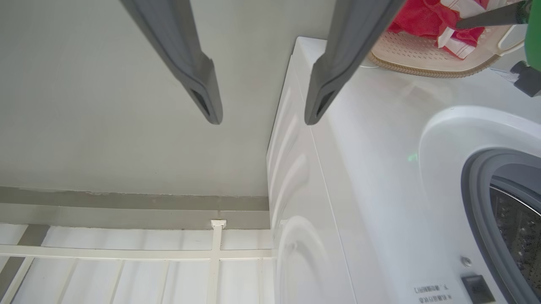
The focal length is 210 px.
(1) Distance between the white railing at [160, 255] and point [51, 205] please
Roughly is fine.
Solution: Around 54 cm
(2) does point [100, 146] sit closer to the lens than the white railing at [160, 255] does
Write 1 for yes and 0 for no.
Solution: 1
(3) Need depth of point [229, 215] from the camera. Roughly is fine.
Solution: Around 106 cm
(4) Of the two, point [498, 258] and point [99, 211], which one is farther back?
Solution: Point [99, 211]
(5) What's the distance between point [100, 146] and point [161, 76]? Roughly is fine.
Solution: Around 43 cm
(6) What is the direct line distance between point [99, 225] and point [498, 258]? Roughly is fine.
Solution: Around 150 cm
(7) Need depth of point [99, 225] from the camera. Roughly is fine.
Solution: Around 108 cm
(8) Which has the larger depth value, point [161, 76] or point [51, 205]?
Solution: Point [51, 205]
